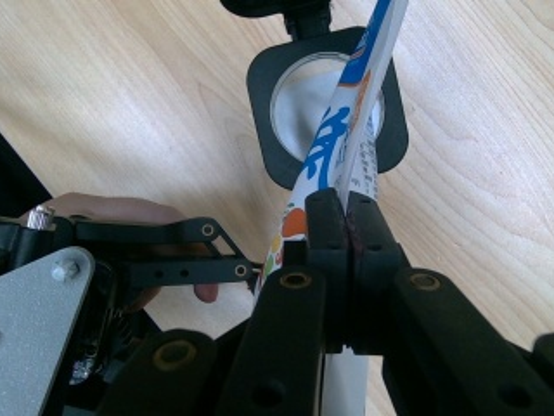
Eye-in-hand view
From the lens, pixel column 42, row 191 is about 30.9 cm away.
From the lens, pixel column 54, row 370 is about 10.6 cm away.
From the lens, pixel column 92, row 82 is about 28.5 cm away.
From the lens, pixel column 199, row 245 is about 17.1 cm away.
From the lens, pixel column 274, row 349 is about 5.6 cm away.
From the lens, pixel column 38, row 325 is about 10.5 cm away.
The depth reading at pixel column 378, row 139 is 18.3 cm.
